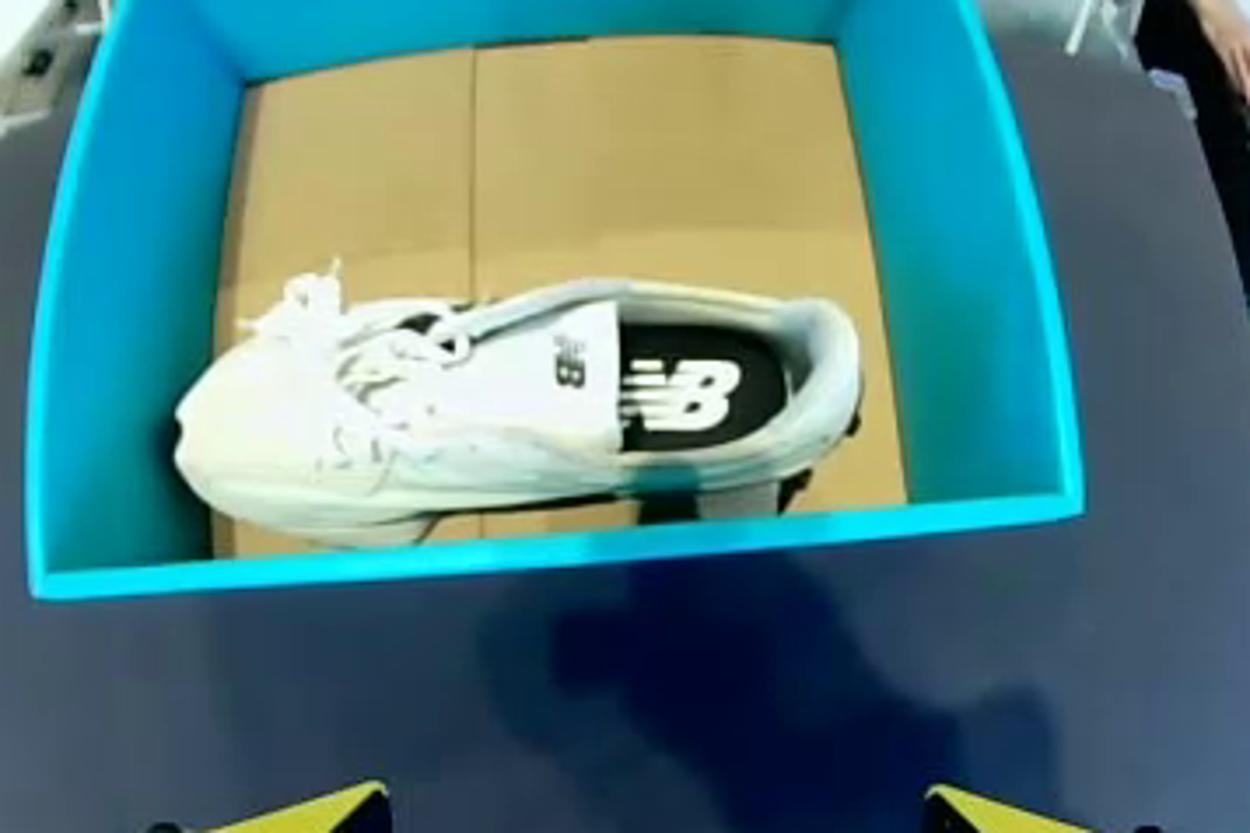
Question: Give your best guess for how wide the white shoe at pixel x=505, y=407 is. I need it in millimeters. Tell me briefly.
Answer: Width-wise, the white shoe at pixel x=505, y=407 comes in at 75 mm.

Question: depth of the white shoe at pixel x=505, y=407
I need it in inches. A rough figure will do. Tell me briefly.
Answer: The distance from the camera to the white shoe at pixel x=505, y=407 is 10 in.

